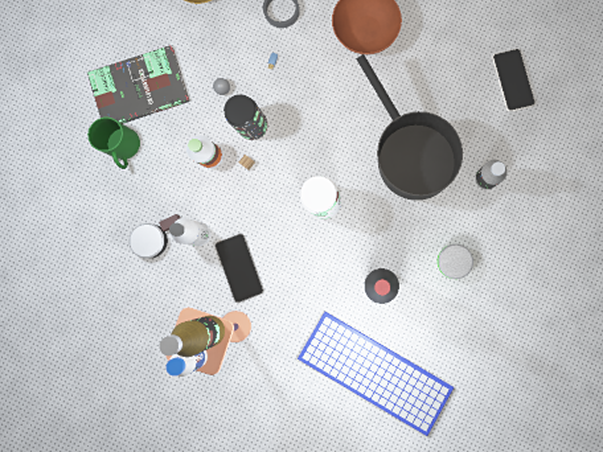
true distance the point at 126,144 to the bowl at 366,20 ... 2 feet
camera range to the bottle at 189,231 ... 5 feet
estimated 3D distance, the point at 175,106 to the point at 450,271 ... 3 feet
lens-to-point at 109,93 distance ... 5 feet
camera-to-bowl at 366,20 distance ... 5 feet
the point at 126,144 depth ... 5 feet
